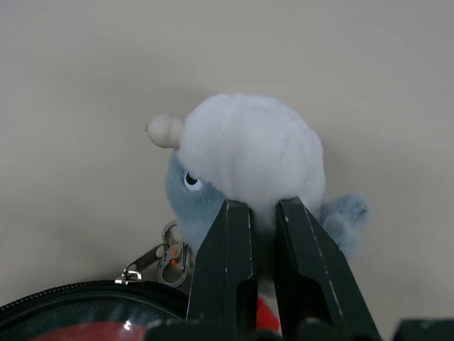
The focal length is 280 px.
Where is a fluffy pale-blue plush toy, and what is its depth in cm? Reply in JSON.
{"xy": [245, 148], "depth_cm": 8.3}
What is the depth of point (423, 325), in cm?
4.9
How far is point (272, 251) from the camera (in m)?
0.085
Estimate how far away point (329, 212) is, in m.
0.095
